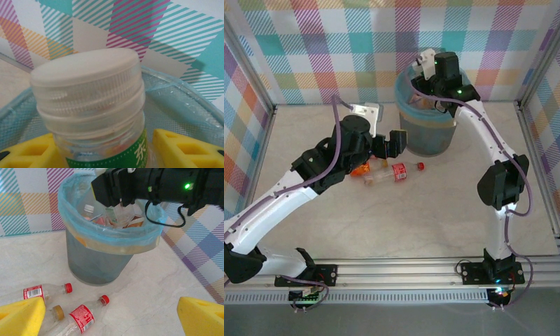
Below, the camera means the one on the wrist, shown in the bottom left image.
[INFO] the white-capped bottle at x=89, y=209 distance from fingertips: 393 mm.
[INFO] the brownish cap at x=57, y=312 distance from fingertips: 333 mm.
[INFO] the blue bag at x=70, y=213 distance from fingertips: 229 mm.
